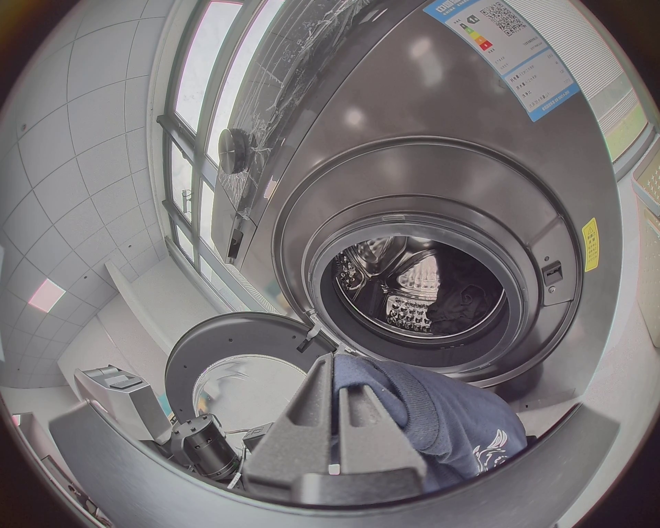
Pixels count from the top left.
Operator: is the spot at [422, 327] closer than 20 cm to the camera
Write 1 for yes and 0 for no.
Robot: 0
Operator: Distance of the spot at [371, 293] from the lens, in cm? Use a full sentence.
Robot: The image puts the spot at [371, 293] at a depth of 54.5 cm.
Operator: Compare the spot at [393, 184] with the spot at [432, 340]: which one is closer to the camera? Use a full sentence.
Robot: Of the spot at [432, 340] and the spot at [393, 184], the one nearer the lens is the spot at [393, 184].
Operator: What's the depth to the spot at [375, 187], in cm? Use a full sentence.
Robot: The camera is separated from the spot at [375, 187] by 15.4 cm.
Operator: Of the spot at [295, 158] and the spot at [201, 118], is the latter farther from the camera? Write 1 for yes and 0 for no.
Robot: 1
